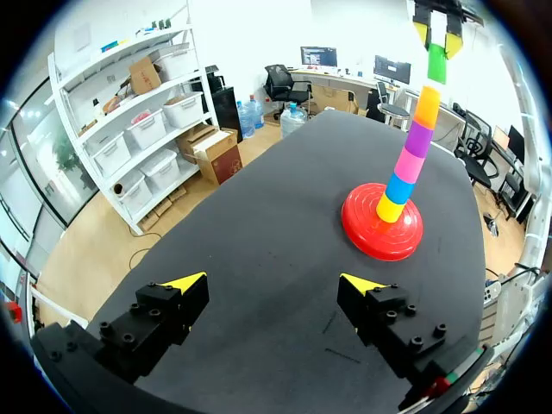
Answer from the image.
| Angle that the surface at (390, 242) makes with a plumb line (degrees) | 87 |
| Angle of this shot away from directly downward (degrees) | 44 |
